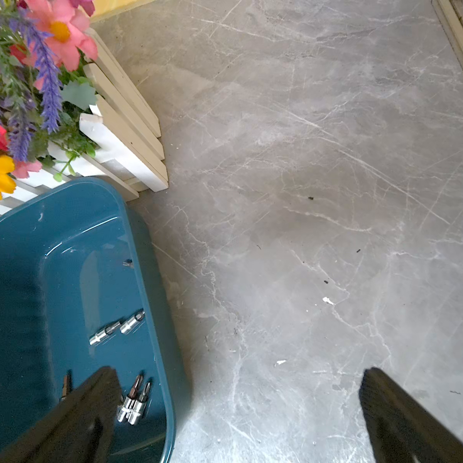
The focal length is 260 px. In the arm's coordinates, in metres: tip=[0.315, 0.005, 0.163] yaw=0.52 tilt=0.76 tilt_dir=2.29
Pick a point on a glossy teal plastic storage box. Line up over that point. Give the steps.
Glossy teal plastic storage box: pixel (66, 274)
Going straight down, the gripper lands at: (268, 338)
Gap right in the picture ~ -0.228 m
Gap up in the picture ~ 0.059 m
Picture right, in the arm's axes = (cos(yaw), sin(yaw)) = (cos(0.52), sin(0.52)) = (0.868, 0.497)
Picture up, in the arm's axes = (-sin(yaw), cos(yaw)) = (-0.497, 0.868)
Move = gap right * picture right + gap up * picture up = -0.228 * (0.868, 0.497) + 0.059 * (-0.497, 0.868) = (-0.227, -0.062) m
New position = tip + move = (0.315, 0.005) + (-0.227, -0.062) = (0.088, -0.057) m
Length of the move = sqrt((-0.227)**2 + (-0.062)**2) = 0.235 m
Already lined up (within 0.02 m)? 0.235 >= 0.02, so no
